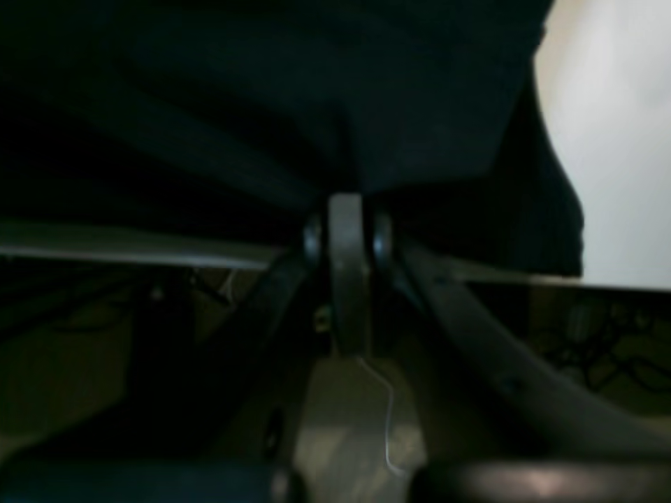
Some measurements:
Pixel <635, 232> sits 184 millimetres from the camera.
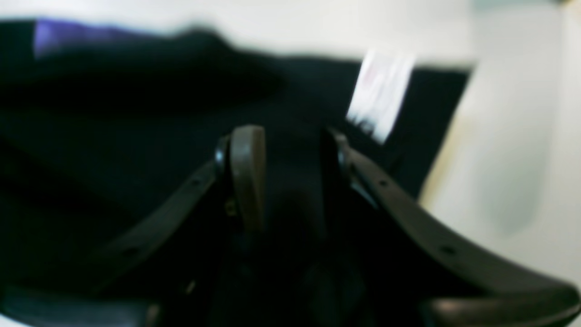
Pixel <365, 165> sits 91 millimetres from the camera.
